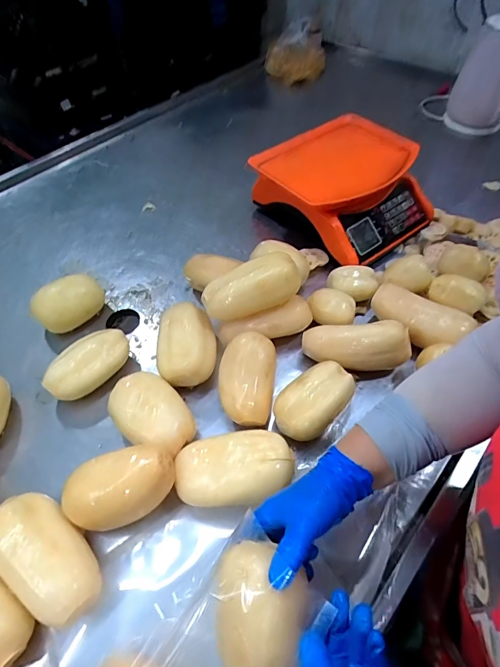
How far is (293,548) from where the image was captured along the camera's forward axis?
335 millimetres

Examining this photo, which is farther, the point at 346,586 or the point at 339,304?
the point at 339,304

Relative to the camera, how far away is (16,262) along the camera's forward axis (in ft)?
2.596

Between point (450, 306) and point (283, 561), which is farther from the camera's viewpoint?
point (450, 306)

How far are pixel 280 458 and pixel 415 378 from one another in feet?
0.583

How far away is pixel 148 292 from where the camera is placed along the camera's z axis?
710mm

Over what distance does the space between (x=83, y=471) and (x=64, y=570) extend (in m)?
0.098

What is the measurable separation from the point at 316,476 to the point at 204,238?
1.806ft

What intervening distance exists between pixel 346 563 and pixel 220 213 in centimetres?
67.8

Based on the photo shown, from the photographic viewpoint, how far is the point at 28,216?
0.839m

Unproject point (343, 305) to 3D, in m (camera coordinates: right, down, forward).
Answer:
(0.149, -0.045, 0.615)

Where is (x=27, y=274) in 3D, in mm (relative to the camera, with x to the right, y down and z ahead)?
(-453, -119, 788)

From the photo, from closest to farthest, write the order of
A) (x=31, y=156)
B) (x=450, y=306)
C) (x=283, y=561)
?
(x=283, y=561)
(x=450, y=306)
(x=31, y=156)

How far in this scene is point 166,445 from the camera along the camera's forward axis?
489 mm

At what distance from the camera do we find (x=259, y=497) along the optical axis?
0.445m

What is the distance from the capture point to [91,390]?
56.7 centimetres

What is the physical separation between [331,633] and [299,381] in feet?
0.893

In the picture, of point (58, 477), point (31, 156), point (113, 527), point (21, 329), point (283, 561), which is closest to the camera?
point (283, 561)

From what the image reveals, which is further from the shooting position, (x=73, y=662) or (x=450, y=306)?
(x=450, y=306)

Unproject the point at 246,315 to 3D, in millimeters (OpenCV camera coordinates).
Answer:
(-5, -26, 571)

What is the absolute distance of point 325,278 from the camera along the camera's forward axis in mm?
695

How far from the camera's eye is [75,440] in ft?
1.801

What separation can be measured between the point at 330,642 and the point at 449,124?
3.726 feet
